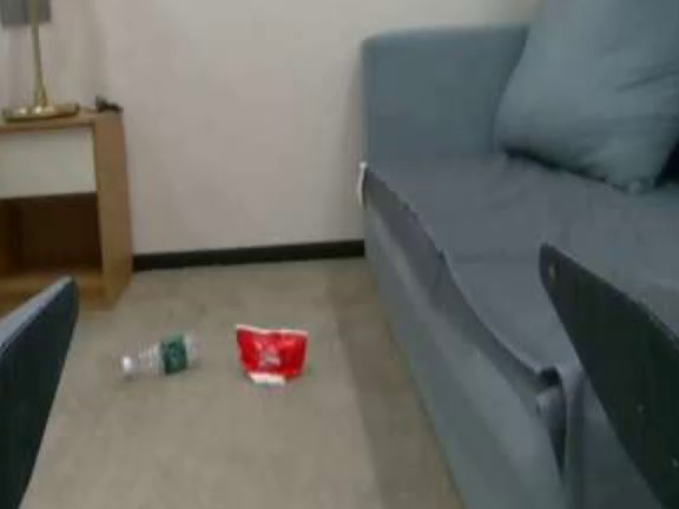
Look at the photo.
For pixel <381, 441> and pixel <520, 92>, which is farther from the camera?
pixel <520, 92>
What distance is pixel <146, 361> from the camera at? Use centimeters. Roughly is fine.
132
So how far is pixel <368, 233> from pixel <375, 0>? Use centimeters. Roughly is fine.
67
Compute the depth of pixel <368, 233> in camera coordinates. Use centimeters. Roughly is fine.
162
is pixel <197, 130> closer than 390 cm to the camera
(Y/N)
Y
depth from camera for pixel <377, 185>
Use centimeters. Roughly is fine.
142
